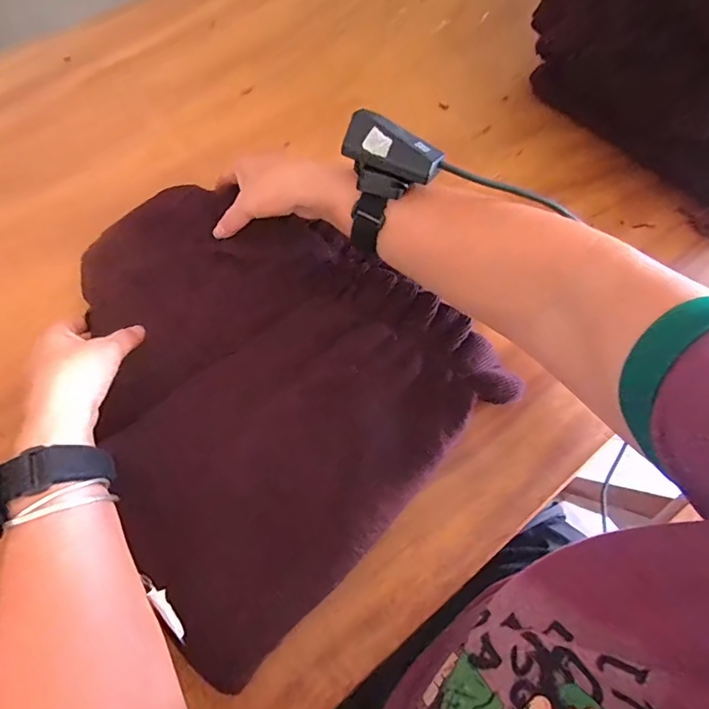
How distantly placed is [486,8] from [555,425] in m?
0.50

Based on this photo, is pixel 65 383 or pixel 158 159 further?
pixel 158 159

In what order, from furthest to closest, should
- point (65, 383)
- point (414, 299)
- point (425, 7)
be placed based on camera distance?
point (425, 7) → point (414, 299) → point (65, 383)

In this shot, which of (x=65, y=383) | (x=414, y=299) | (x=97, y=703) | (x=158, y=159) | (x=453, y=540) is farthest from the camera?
(x=158, y=159)

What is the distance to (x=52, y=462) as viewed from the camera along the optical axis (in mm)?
256

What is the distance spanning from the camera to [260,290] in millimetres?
411

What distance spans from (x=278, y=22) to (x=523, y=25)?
30.4 centimetres

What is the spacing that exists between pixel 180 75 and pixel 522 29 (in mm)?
397

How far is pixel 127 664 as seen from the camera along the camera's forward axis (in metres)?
0.23

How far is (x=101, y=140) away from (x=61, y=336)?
11.27 inches

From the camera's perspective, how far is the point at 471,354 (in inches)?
14.64

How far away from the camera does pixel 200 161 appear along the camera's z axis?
48.4 centimetres

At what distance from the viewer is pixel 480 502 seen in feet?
1.13

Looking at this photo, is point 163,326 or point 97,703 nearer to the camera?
point 97,703

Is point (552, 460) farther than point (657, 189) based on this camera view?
No

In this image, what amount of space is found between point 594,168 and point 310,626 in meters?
0.46

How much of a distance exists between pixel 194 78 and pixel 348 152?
337mm

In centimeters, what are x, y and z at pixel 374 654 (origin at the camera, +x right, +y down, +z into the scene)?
(1.3, 20.5, 30.9)

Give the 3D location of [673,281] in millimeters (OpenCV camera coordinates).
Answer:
(179, -41, 253)

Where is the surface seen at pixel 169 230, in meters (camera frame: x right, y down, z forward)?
(-0.174, -0.117, 0.416)

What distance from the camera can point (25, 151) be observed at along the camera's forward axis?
488 millimetres

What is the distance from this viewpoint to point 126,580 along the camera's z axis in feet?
0.86

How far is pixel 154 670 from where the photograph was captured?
23.7 cm
